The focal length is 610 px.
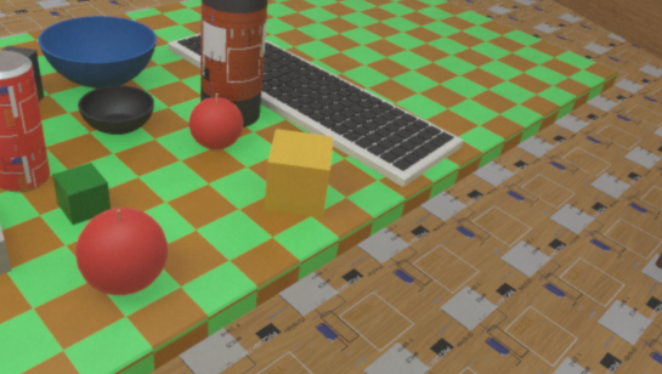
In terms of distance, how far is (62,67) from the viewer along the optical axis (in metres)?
0.728

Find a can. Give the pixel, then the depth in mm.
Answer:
[10,119], 550 mm

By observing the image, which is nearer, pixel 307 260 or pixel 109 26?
pixel 307 260

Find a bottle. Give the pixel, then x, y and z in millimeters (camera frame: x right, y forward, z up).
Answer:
[235, 4], at (-104, 649, 199)

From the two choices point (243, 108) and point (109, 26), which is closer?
point (243, 108)

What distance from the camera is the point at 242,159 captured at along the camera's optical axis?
2.286 feet

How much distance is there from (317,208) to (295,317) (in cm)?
93.2

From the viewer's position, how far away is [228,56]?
686 millimetres

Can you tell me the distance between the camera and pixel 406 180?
2.257 ft

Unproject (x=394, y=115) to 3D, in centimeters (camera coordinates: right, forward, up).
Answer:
(8.2, 78.7, 9.3)

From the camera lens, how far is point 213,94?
72.1 cm

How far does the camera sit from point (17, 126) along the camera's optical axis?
558 millimetres

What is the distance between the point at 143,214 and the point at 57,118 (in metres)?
0.288

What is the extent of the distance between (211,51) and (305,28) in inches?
14.40

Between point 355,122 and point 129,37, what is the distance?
34.5cm

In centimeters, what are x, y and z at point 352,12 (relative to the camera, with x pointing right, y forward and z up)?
(4.1, 110.9, 32.2)

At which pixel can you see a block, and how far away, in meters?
(81, 193), 0.562 meters

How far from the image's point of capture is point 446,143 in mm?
754

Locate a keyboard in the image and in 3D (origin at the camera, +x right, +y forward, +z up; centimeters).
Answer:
[344, 114], at (1.7, 77.4, 9.3)

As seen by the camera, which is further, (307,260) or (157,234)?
(307,260)

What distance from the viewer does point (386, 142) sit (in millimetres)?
733
